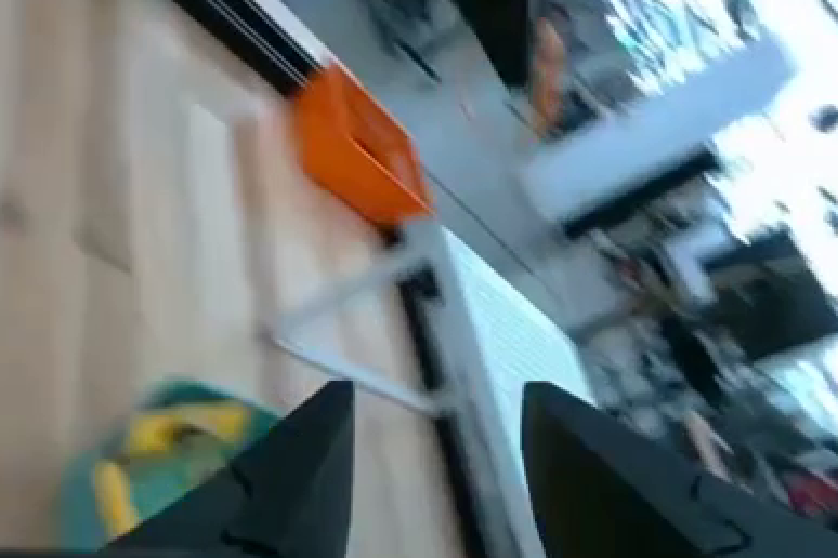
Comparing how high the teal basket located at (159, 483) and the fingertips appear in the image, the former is lower.
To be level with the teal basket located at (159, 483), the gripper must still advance 13 centimetres.
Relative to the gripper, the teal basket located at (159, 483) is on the left.
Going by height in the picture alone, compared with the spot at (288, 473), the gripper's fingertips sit higher.
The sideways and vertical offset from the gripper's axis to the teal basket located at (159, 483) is 9 centimetres to the left and 10 centimetres down.
